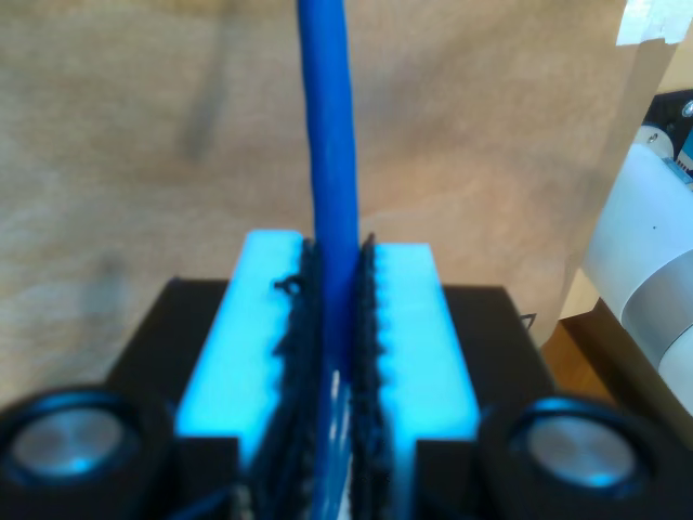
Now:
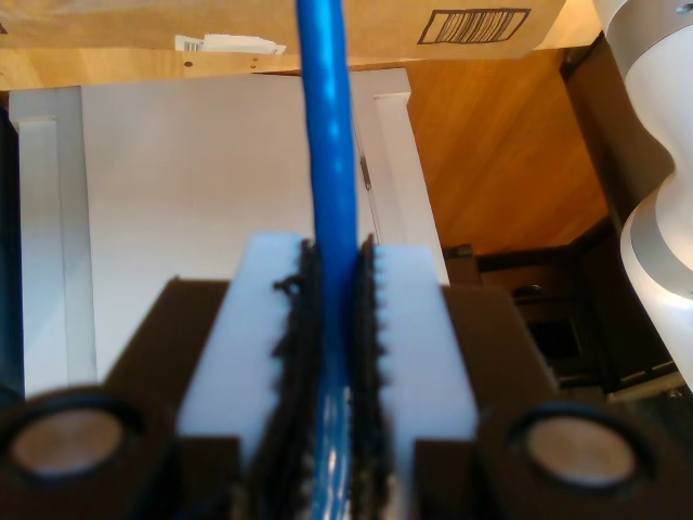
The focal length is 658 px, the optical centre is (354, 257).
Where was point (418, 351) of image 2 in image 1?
moved
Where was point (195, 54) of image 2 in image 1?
hidden
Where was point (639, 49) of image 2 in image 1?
[664, 340]
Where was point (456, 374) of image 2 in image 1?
moved
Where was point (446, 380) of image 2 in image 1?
moved
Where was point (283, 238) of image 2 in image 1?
moved
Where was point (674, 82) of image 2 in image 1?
out of view
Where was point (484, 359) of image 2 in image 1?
on the gripper
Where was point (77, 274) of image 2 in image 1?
out of view
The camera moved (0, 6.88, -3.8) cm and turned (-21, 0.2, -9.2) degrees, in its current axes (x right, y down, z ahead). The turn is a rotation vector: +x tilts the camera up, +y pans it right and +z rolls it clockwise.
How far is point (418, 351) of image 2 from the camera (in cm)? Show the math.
Match in image 1: it moved, so can't triangulate
Depth by eye ≈ 7.9 cm
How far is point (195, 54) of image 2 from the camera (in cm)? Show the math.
Match in image 1: hidden, so can't triangulate
Depth by eye ≈ 55.1 cm
